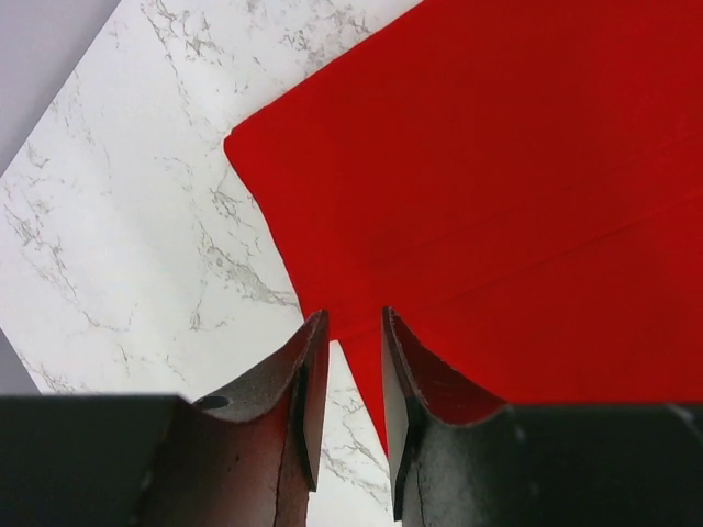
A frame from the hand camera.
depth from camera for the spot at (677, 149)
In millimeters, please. 145 millimeters.
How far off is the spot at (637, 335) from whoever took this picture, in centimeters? Close to 16.3 centimeters.
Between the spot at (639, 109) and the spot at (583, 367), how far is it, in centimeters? ~9.8 centimeters
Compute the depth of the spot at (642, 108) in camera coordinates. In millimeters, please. Looks like 146 millimeters.
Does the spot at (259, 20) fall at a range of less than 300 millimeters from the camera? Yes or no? Yes.
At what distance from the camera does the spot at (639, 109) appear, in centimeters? It's roughly 14.7 centimeters from the lens.
